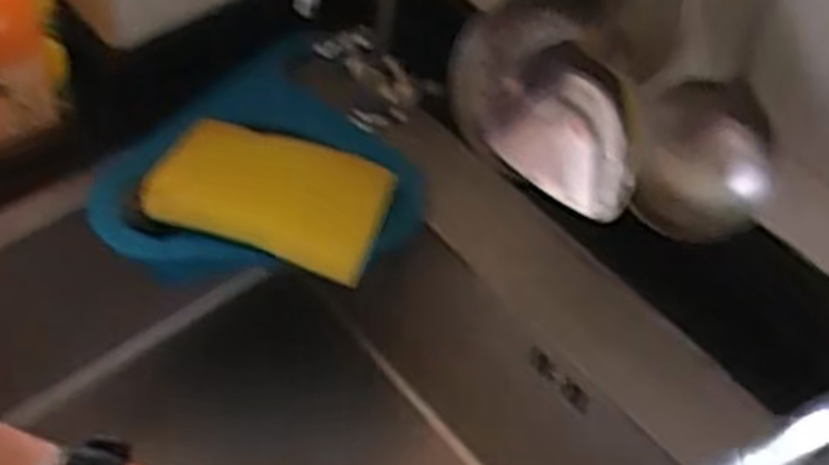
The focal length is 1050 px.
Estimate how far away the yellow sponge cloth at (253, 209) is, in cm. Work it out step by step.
Edges: (161, 158), (380, 230)
Actual size ≈ 16.1 cm
Size in pixels = sqrt((380 - 161)^2 + (230 - 158)^2) = 231 px
Distance = focal length * actual size / size in pixels = 1050 * 16.1 / 231 = 73.2 cm
